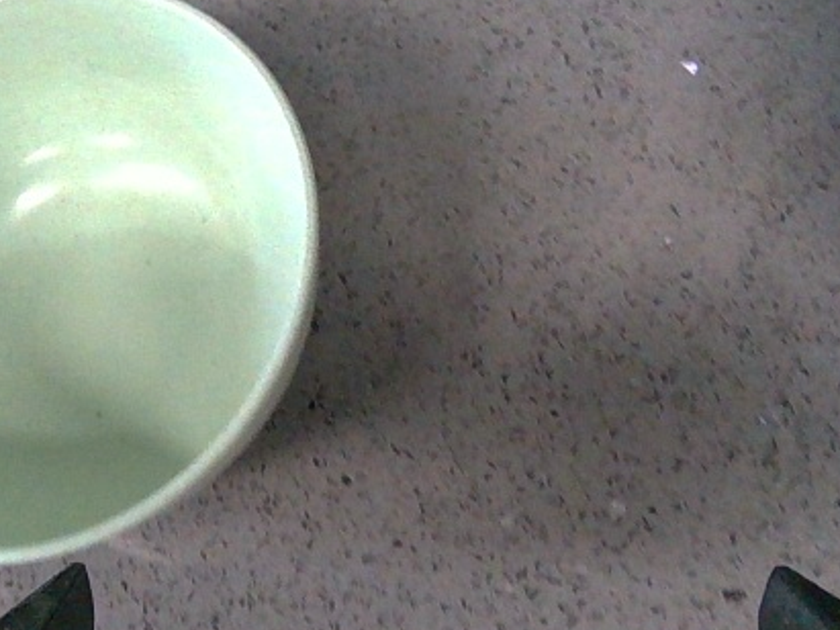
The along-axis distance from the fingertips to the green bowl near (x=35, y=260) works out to 15.0 centimeters.
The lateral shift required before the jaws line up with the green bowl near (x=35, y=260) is 9.7 centimeters to the left.
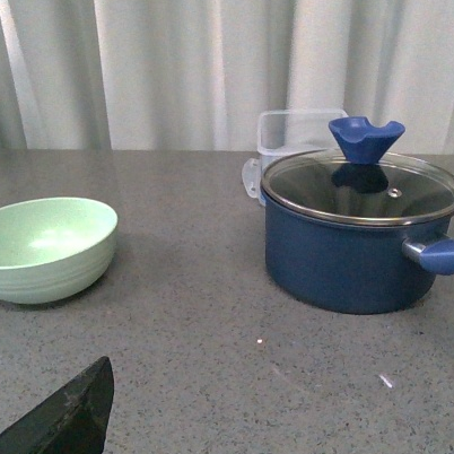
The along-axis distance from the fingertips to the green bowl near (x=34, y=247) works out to 31.8 centimeters.
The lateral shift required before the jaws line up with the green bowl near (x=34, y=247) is 22.6 centimeters to the left.
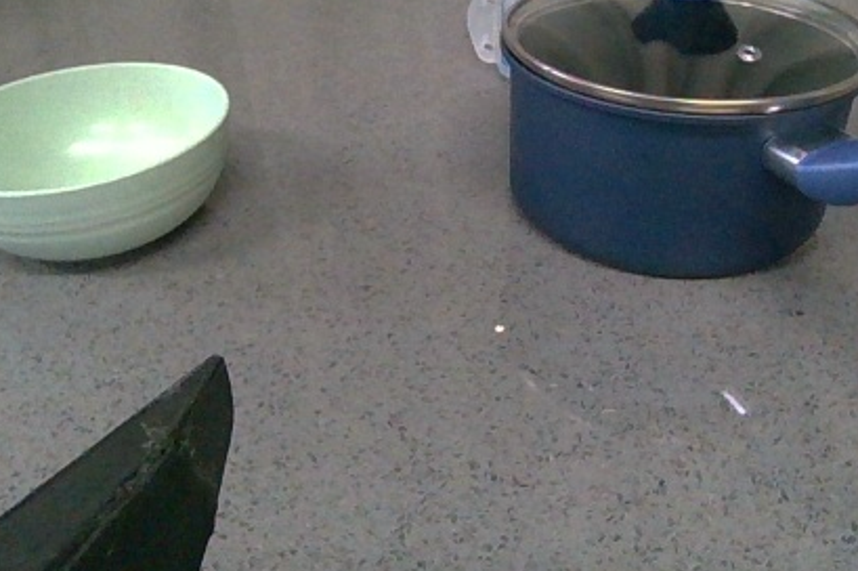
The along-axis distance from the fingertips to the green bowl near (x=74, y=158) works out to 31.2 centimeters.
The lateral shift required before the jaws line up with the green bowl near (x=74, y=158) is 22.9 centimeters to the left.
